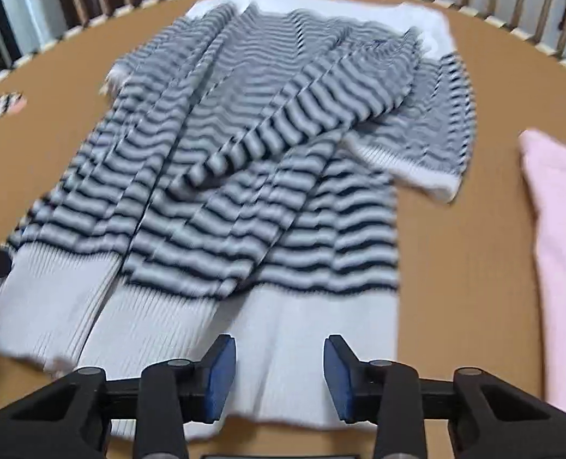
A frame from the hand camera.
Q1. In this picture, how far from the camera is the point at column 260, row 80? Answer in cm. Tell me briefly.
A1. 35.0cm or so.

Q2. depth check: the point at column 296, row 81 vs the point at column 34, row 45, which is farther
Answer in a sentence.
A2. I think the point at column 34, row 45.

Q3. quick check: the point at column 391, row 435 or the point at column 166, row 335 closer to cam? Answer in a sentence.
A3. It's the point at column 391, row 435.

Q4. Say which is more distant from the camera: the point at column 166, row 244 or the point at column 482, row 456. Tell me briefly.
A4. Farther: the point at column 166, row 244

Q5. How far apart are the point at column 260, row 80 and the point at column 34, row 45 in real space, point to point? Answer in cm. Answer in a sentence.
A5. My estimate is 217.7cm.

